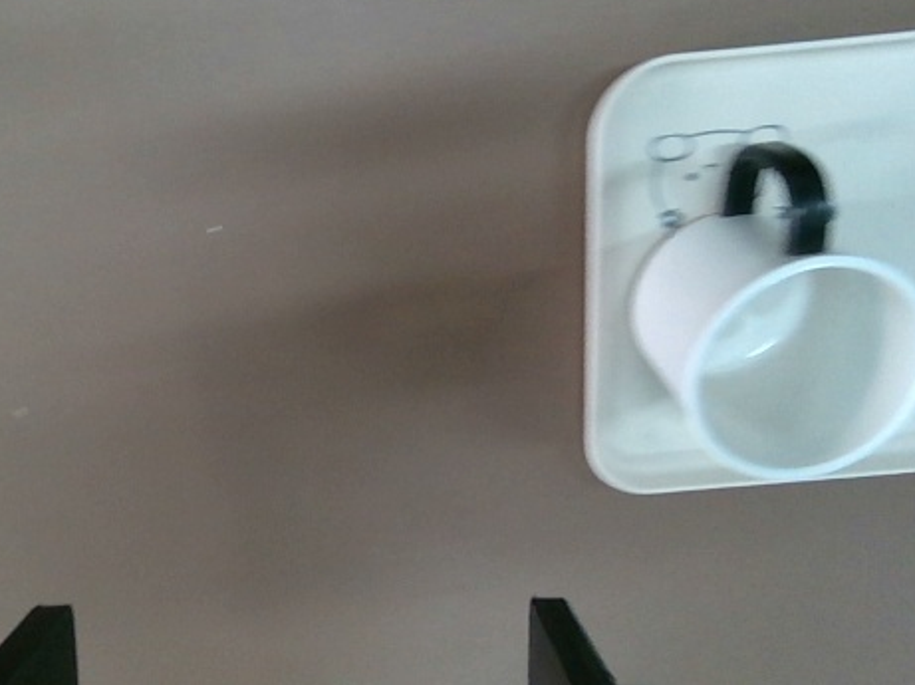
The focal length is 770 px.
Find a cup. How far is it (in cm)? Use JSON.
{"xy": [786, 364], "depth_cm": 38.2}
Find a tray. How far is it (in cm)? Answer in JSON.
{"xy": [632, 223], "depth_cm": 35.3}
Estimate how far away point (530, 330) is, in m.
0.376
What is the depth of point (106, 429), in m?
0.398
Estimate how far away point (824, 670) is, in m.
0.460
